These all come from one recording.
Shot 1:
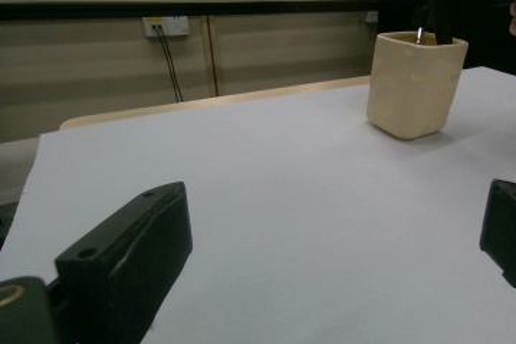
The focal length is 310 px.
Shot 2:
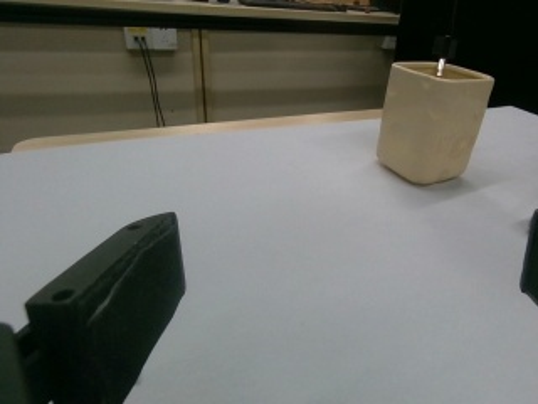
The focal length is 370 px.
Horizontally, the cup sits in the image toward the right.
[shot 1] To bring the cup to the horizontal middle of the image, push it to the left.
